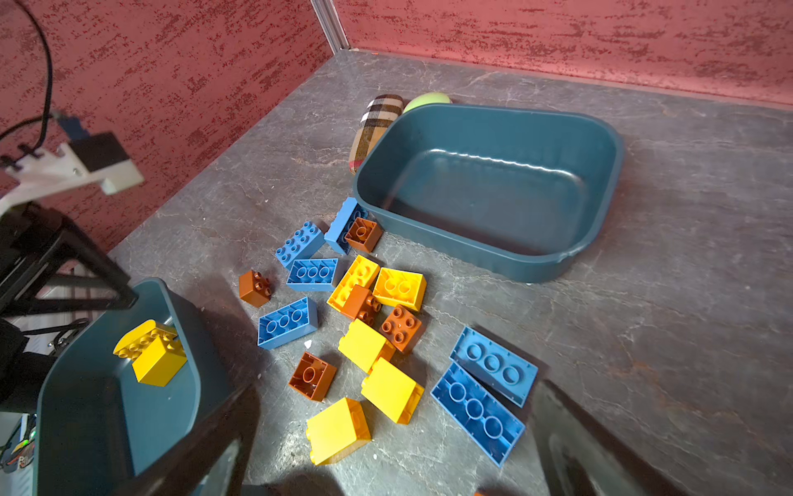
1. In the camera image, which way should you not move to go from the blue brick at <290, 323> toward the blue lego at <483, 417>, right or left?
left
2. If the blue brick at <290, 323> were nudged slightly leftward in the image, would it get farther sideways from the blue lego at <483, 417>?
yes
